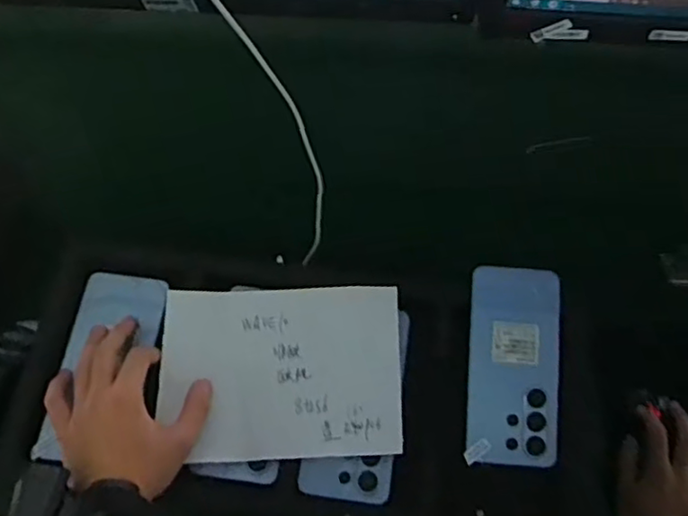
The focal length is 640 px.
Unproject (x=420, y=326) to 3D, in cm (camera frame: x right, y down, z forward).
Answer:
(6.8, 6.2, 56.8)

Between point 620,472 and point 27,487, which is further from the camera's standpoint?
point 620,472

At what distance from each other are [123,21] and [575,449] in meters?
0.633

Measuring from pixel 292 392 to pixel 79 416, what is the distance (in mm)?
170

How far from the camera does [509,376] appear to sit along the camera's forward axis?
0.540 m

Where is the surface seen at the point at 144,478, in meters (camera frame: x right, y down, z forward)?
(-0.152, 0.168, 0.492)

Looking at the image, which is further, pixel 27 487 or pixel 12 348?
pixel 12 348

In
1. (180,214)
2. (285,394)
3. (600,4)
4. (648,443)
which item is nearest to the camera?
(600,4)

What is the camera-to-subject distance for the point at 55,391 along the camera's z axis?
1.763 feet

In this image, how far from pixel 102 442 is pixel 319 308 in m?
0.205

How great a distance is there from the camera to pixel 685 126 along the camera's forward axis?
713mm

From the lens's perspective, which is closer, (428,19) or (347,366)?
(428,19)

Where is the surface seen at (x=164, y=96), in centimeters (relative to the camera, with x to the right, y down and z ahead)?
(-16.2, -14.6, 58.4)

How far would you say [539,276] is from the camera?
55.1 centimetres

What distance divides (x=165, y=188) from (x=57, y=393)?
20.1 centimetres

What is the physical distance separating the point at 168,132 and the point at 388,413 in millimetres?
321

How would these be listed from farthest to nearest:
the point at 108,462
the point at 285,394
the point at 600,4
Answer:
the point at 285,394 → the point at 108,462 → the point at 600,4

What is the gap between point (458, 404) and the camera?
539mm

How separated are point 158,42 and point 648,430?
0.632 meters

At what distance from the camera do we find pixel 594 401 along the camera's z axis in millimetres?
720

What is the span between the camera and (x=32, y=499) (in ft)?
1.547

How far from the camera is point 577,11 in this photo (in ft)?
1.481

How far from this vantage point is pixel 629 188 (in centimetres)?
79.0
